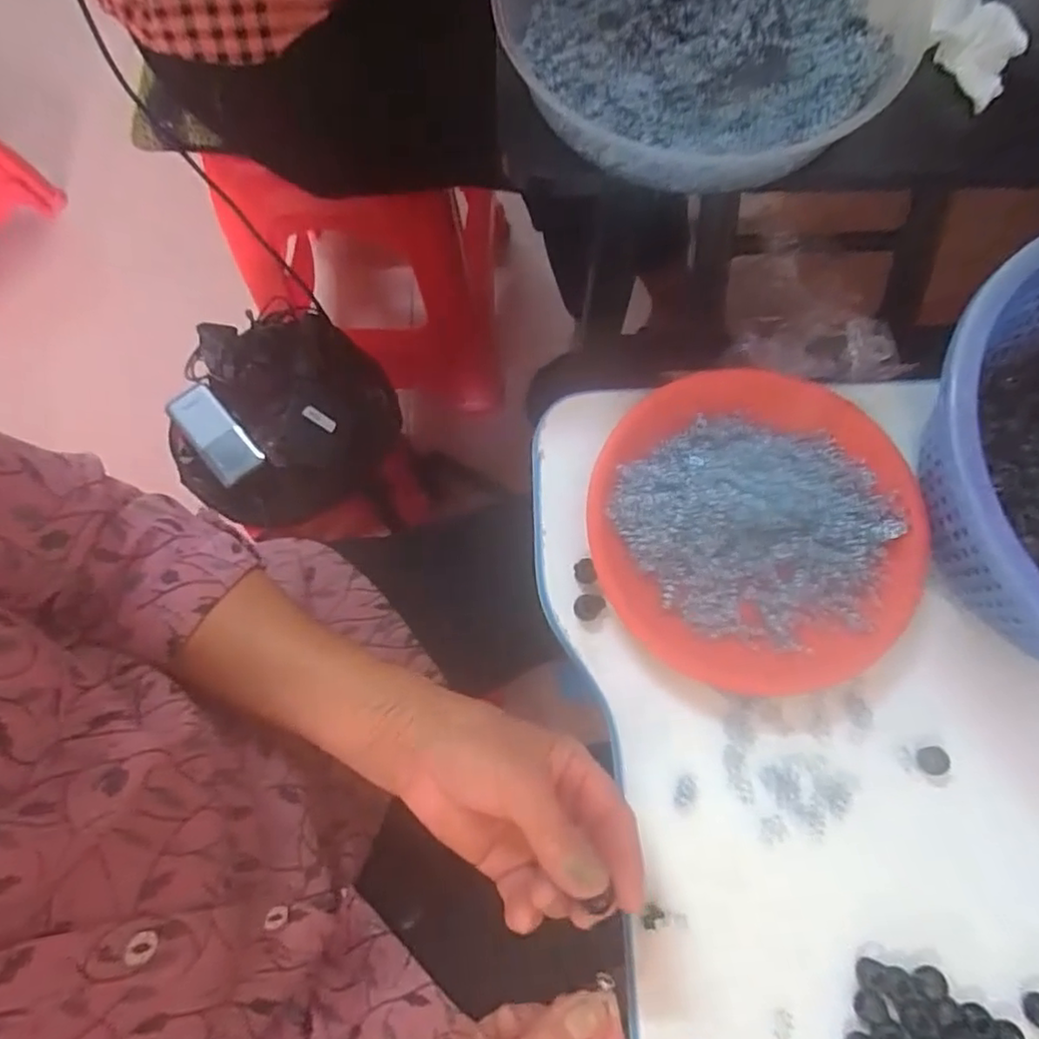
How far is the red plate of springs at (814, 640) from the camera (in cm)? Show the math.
Opposite edges: (585, 530), (929, 530)
Actual span ~ 20.7 cm
Apparent span = 929 - 585 = 344 px
Focal length ~ 660 px
Depth = focal length * actual span / apparent span = 660 * 20.7 / 344 = 39.7 cm
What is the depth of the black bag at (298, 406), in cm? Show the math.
Opposite edges: (170, 419), (402, 419)
Actual span ~ 26.9 cm
Apparent span = 402 - 170 = 232 px
Depth = focal length * actual span / apparent span = 660 * 26.9 / 232 = 76.5 cm
